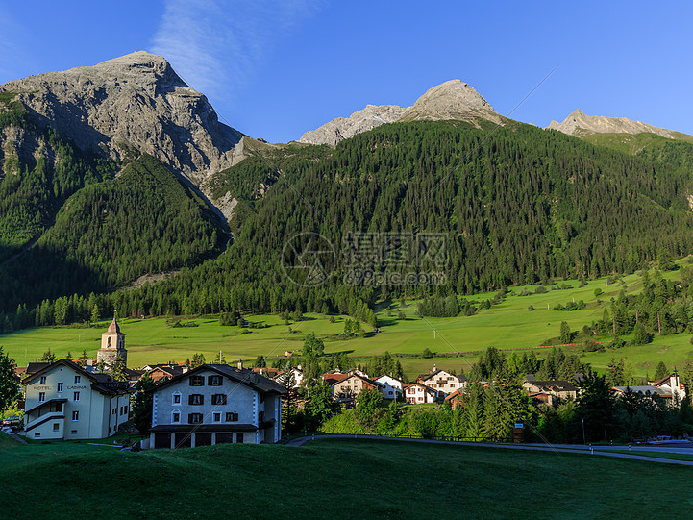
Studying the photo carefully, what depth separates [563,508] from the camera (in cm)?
2989

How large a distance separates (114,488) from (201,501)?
159 inches

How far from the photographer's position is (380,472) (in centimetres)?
3608

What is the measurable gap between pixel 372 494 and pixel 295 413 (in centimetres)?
5038

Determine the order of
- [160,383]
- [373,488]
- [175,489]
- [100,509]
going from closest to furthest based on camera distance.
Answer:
1. [100,509]
2. [175,489]
3. [373,488]
4. [160,383]

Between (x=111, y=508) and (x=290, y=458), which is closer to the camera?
(x=111, y=508)

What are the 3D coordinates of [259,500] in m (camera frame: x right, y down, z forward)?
(-4.23, 11.83, 25.82)

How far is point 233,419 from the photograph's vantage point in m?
59.9

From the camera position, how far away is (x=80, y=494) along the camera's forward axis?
76.5 feet

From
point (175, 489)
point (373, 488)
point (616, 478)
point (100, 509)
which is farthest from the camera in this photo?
point (616, 478)

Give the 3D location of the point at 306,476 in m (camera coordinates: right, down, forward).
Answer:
(-2.47, 13.40, 32.40)

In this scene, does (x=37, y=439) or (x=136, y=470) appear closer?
(x=136, y=470)

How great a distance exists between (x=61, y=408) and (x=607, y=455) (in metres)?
64.6

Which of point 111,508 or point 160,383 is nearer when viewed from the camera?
point 111,508

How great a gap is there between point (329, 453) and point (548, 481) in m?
16.4

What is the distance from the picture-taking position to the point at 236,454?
35.7 metres

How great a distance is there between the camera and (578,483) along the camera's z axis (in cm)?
3720

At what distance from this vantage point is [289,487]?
96.0ft

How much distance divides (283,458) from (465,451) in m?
23.4

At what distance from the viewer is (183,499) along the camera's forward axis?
24.5m

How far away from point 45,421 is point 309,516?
56.5 meters

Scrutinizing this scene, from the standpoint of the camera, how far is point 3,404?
3705 centimetres

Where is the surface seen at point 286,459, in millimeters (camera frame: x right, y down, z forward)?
(-4066, 13772, 36054)
